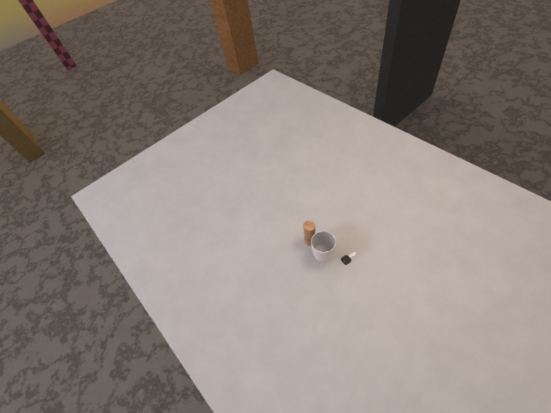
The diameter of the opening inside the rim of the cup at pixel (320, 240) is 48 millimetres.
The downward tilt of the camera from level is 53 degrees.
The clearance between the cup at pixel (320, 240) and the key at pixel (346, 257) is 17 millimetres.
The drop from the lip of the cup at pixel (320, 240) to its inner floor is 47 millimetres.
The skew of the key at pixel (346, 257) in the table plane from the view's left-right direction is 32 degrees.
